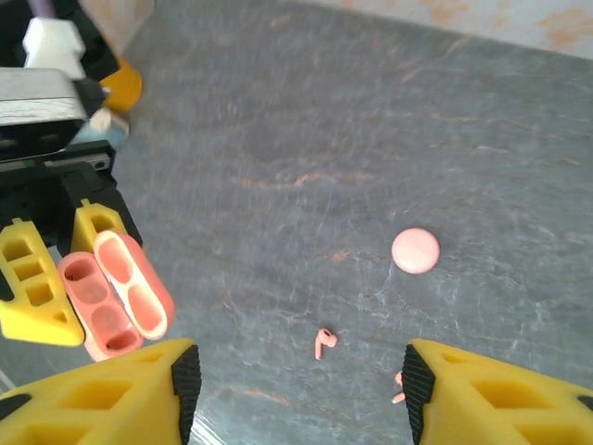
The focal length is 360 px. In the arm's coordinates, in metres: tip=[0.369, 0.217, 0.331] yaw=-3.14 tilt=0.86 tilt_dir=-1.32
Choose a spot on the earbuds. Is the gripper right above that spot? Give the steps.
Earbuds: pixel (323, 343)
Spot straight below the gripper: (384, 357)
Offset right in the picture ≈ -0.062 m
Offset up in the picture ≈ 0.015 m
Picture right, in the arm's axes = (cos(yaw), sin(yaw)) = (cos(-3.14), sin(-3.14)) = (-1.000, -0.002)
Picture up, in the arm's axes = (-sin(yaw), cos(yaw)) = (0.002, -1.000)
Move = offset right × picture right + offset up × picture up = -0.062 × (-1.000, -0.002) + 0.015 × (0.002, -1.000) = (0.062, -0.015) m
New position = tip + move = (0.369, 0.217) + (0.062, -0.015) = (0.431, 0.202) m
Distance to move = √(0.062² + (-0.015)²) = 0.064 m
Lined up (within 0.02 m)? 0.064 ≥ 0.02, so no
